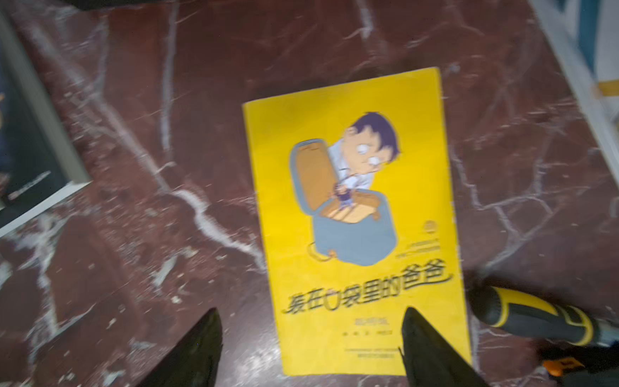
Operator: What distance is there between the surface at (67, 209) and the surface at (176, 84)? A rough figure will do.
Robot: Around 145 mm.
Operator: How far off is the surface at (276, 222) from whoever took this picture? A rough figure will do.
Robot: That's 190 mm.
Operator: What is the distance between the camera and the surface at (67, 209)? A rough figure will do.
Robot: Around 214 mm.
Operator: How far does the surface at (83, 40) lie from the point of view of this shot? A rough figure will do.
Robot: About 198 mm from the camera.
Operator: Distance of the surface at (176, 84) from the lens? A rough figure will do.
Robot: I'd say 197 mm.
Operator: what is distance of the surface at (490, 135) to the camera
A rough figure will do.
Robot: About 187 mm from the camera.
Operator: Between the surface at (83, 40) and the surface at (490, 135), what's the distance? A rough figure will do.
Robot: roughly 346 mm
